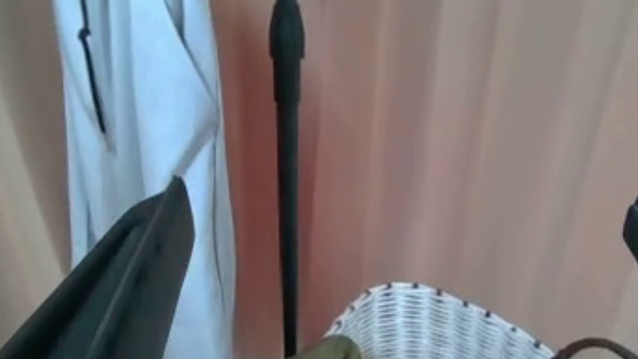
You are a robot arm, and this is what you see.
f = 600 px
Depth-wise, which is further back, pixel column 90, row 21 or pixel column 12, row 302? Tell me briefly.
Answer:
Pixel column 12, row 302 is deeper.
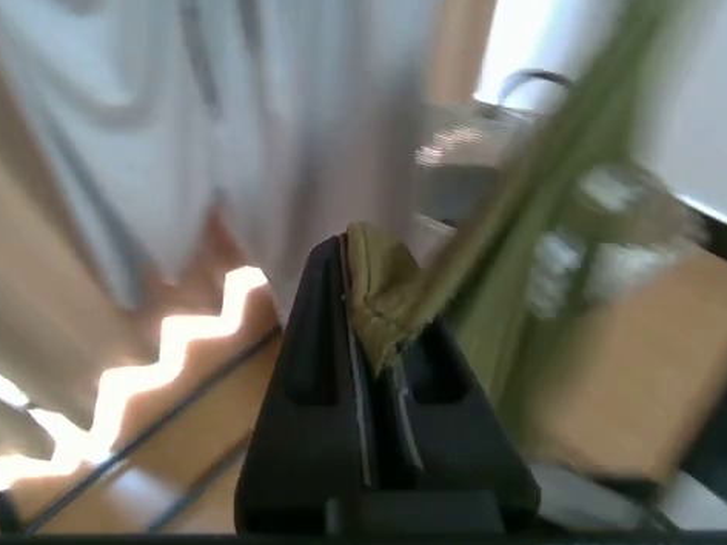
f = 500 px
Depth-wise, which is further back, pixel column 347, row 159 or pixel column 185, row 194? Tell me briefly.
Answer:
Pixel column 185, row 194 is deeper.
